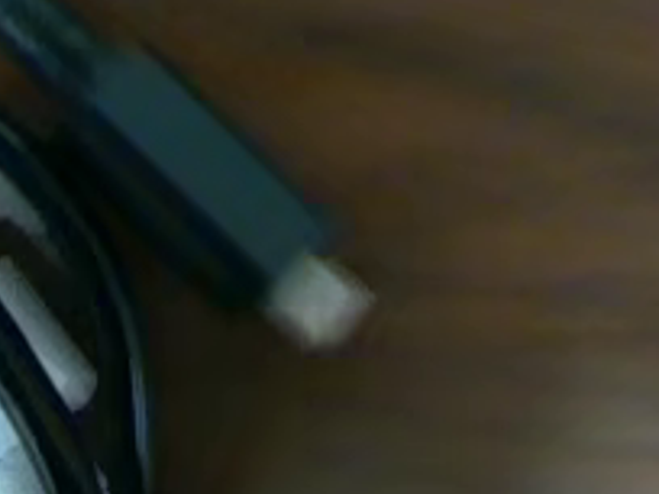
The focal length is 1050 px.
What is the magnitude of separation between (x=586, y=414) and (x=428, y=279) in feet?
0.060

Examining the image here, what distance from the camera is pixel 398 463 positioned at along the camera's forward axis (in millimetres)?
97

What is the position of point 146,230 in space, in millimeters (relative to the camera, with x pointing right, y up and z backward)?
(-16, 1, -89)

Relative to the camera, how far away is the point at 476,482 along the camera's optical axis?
0.098 meters

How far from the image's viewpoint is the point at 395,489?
0.097 m

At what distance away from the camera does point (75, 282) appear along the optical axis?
0.296 ft

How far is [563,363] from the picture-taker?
3.77 inches

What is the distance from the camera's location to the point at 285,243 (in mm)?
88

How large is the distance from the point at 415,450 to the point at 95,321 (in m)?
0.031

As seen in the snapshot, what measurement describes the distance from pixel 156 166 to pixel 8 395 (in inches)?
0.93

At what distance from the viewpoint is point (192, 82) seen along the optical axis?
0.087 meters

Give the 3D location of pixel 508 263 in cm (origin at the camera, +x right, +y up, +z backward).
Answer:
(1.4, -0.1, -9.3)

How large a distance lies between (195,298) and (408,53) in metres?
0.027

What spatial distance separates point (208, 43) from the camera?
87 mm

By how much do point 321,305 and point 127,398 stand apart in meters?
0.019

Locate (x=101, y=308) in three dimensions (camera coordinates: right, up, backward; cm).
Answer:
(-2.0, -0.5, -8.9)

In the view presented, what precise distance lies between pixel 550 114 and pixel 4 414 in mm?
53

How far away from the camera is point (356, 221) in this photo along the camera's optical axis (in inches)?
3.60
